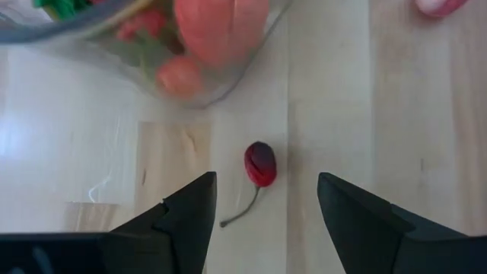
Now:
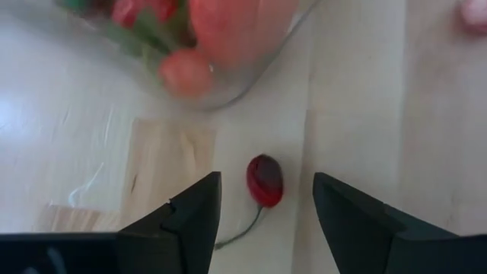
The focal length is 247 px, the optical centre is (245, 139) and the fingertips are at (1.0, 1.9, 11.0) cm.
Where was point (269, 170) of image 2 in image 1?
[263, 154]
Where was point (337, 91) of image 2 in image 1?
[314, 81]
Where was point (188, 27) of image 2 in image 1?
[177, 36]
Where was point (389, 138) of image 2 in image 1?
[362, 119]
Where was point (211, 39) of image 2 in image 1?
[198, 45]
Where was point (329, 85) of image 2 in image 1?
[307, 76]
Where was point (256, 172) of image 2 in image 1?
[253, 157]
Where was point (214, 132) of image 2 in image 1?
[209, 127]
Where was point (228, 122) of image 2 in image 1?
[221, 118]
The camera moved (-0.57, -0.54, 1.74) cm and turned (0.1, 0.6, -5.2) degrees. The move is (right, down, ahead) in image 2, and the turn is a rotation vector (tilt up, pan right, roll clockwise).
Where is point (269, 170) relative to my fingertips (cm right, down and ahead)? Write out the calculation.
Same point in image 1: (263, 154)
Lens distortion: small, but the parallax is too slight for a reliable depth
Estimated depth ≈ 10.9 cm
Right of the camera = (x − centre x) × depth ÷ focal length = (269 − 245) × 10.9 ÷ 247 = 1.1 cm
Down from the camera = (y − centre y) × depth ÷ focal length = (170 − 139) × 10.9 ÷ 247 = 1.4 cm
Offset = (right, down, depth) − fingertips = (1.1, 1.4, 10.9) − (1.0, 1.9, 11.0) = (0.1, -0.5, -0.1) cm
Between the fingers? yes
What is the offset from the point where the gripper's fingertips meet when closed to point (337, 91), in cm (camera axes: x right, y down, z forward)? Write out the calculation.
Same point in image 1: (314, 81)
Lens distortion: small
Corrected for the turn = (314, 81) rotated by (-0.1, -0.6, 5.2) degrees = (316, 88)
Disparity in x = 316 − 337 = -21 px
Pixels from centre = 316 − 245 = 71 px
Depth = (focal length × move right − pixels from centre × move ahead) ÷ disparity = (247 × (-0.57) − 71 × 1.74) ÷ (-21) = (-140.79 − 123.54) ÷ (-21) = -264.33 ÷ (-21) = 12.6 cm
Right of the camera = (x − centre x) × depth ÷ focal length = (337 − 245) × 12.6 ÷ 247 = 4.7 cm
Down from the camera = (y − centre y) × depth ÷ focal length = (91 − 139) × 12.6 ÷ 247 = -2.4 cm
Offset = (right, down, depth) − fingertips = (4.7, -2.4, 12.6) − (1.0, 1.9, 11.0) = (3.7, -4.3, 1.6) cm
Between the fingers? no
